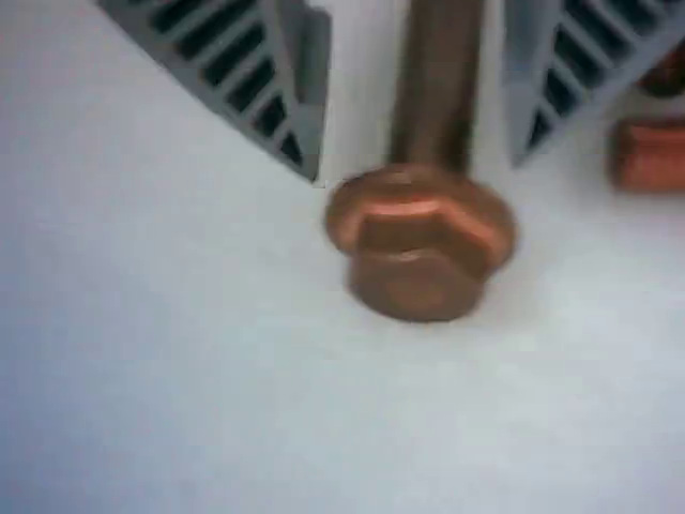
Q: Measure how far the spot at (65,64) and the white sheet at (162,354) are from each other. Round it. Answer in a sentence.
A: The spot at (65,64) and the white sheet at (162,354) are 0.09 meters apart.
